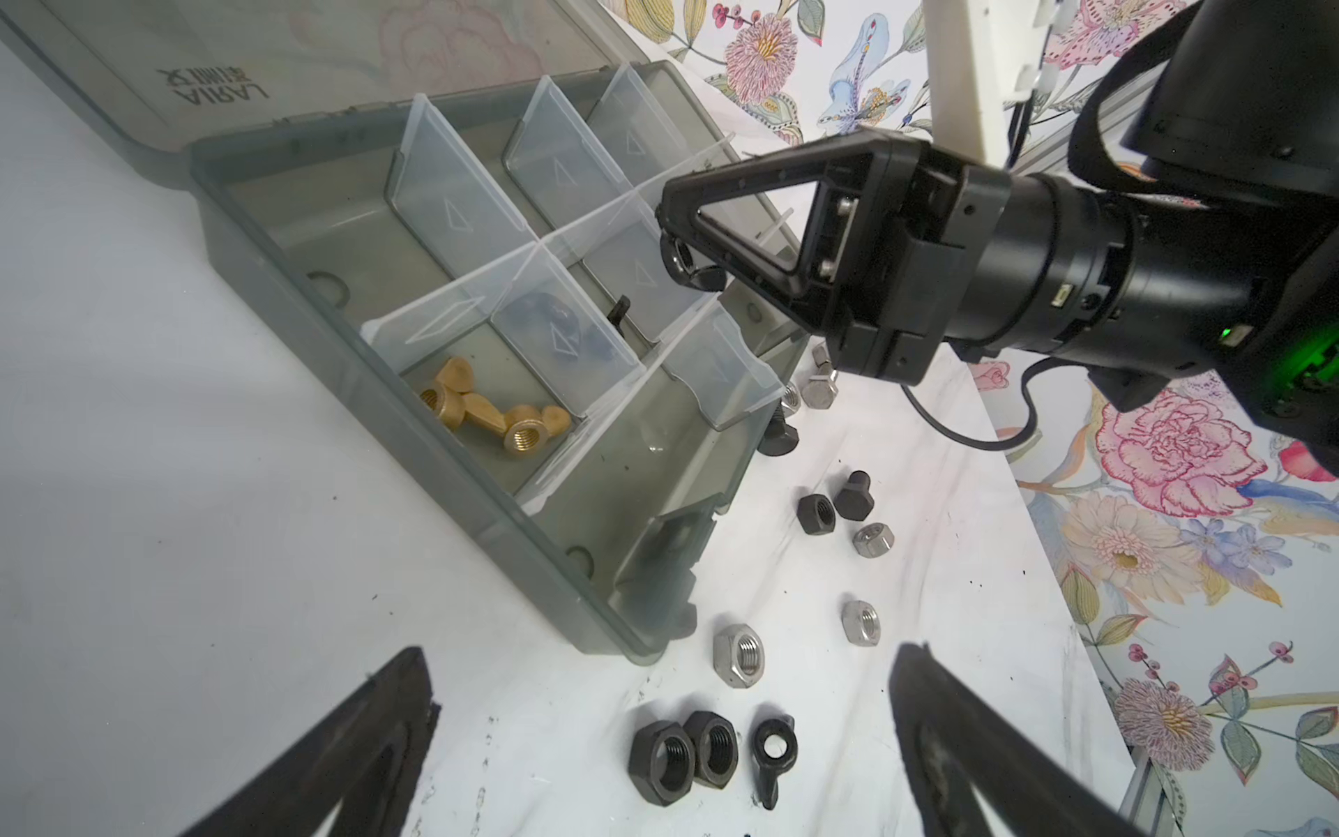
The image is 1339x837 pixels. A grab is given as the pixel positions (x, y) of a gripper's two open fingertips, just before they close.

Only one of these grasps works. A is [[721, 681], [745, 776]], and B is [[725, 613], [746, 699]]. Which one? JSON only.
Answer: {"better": "B", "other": "finger_hits_object"}

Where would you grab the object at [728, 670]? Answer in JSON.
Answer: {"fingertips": [[729, 602], [739, 715]]}

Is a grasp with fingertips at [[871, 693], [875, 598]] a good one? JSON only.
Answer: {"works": false, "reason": "slips"}

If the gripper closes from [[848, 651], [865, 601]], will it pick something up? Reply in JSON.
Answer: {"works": true}

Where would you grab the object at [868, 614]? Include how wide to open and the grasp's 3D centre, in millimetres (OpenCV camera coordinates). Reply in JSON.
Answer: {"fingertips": [[848, 583], [865, 666]], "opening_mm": 47, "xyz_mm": [126, 133, 307]}

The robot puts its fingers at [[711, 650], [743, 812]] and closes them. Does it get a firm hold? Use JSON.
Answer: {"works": false, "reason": "slips"}

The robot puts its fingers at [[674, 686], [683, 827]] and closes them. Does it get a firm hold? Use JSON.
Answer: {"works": true}

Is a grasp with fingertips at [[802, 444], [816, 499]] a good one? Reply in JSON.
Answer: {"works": false, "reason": "finger_hits_object"}

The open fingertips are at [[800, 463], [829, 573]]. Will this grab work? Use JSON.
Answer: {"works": true}

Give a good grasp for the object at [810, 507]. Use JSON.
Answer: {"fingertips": [[801, 480], [824, 552]]}

